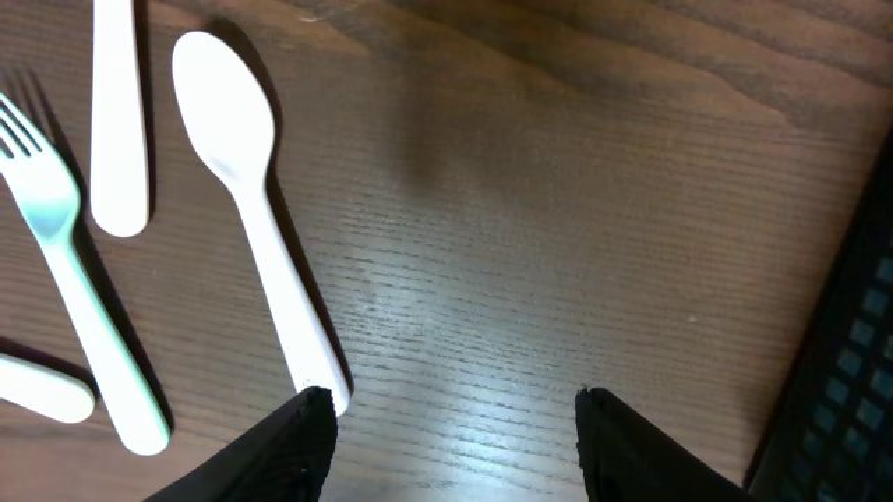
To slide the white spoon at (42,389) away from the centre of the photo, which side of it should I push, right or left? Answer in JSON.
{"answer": "right"}
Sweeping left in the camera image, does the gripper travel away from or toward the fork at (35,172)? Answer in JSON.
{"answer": "toward"}
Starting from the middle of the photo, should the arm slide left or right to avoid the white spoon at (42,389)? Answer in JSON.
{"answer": "right"}
